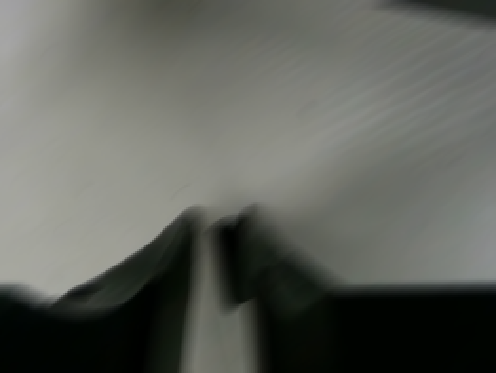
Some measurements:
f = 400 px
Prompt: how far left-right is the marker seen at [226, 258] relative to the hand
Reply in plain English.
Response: It comes to 0.1 in right.

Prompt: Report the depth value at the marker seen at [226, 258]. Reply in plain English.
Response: 6.1 in.

